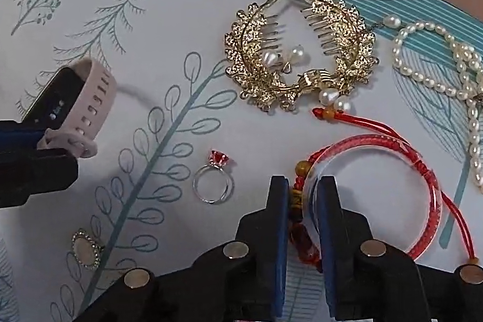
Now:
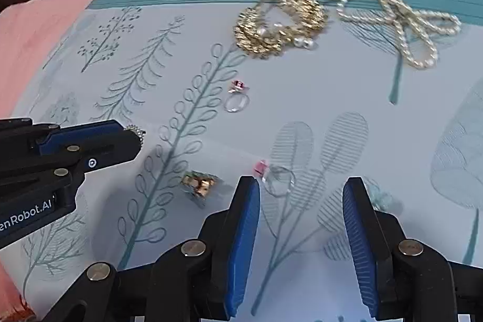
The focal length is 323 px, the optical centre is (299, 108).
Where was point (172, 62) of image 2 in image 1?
[124, 64]
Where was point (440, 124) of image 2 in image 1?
out of view
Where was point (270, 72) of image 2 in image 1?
[272, 140]
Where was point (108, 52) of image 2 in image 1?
[46, 12]
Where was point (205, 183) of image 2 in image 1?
hidden
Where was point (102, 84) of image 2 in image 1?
[29, 68]
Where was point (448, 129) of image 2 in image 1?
out of view
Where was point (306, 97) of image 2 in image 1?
hidden
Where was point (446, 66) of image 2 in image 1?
out of view
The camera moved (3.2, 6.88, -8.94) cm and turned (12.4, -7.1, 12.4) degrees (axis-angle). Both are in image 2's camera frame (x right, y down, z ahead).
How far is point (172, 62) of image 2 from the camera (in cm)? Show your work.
Same point in image 1: (124, 64)
Lens distortion: too large to triangulate
Depth ≈ 25.4 cm
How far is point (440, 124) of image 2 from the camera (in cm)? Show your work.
Same point in image 1: out of view, so can't triangulate
Depth ≈ 16.9 cm
